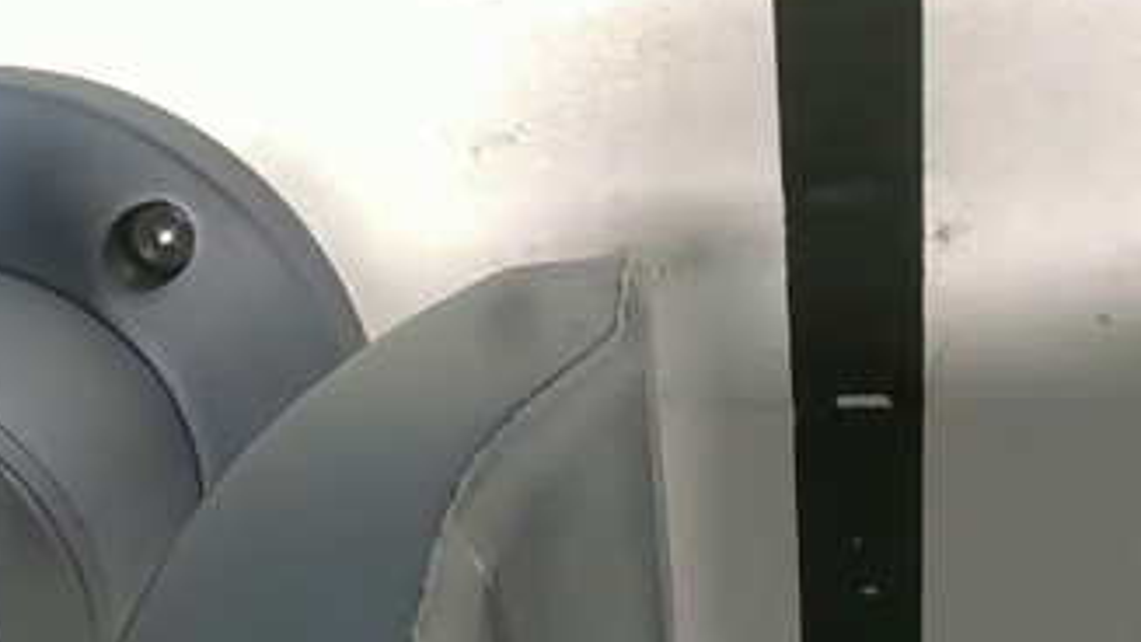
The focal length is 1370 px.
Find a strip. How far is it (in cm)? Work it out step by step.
Position in the image: (849, 259)
Edges: (786, 291), (922, 291)
Size in pixels = 922 − 786 = 136 px
True size ≈ 2.0 cm
Distance from the camera = focal length × true size ÷ size in pixels = 1370 × 2.0 ÷ 136 = 20.1 cm
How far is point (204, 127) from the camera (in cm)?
19.9
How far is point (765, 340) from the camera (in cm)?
20.7
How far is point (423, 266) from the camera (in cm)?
20.6
